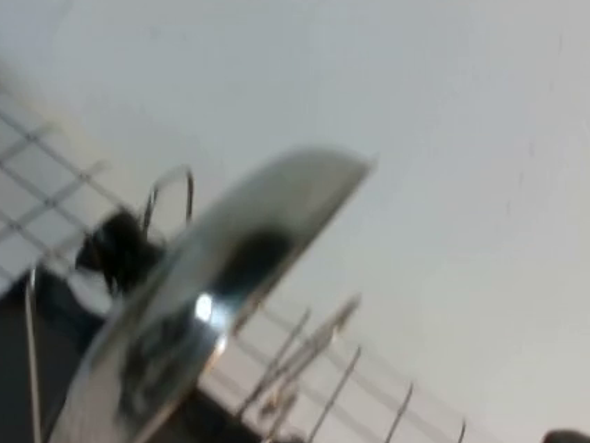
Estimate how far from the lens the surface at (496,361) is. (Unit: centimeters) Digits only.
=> 63
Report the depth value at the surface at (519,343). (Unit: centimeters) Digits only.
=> 61
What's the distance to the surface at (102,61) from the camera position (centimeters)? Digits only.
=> 62
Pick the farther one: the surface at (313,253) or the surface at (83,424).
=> surface at (313,253)
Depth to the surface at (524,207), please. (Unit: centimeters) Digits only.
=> 56
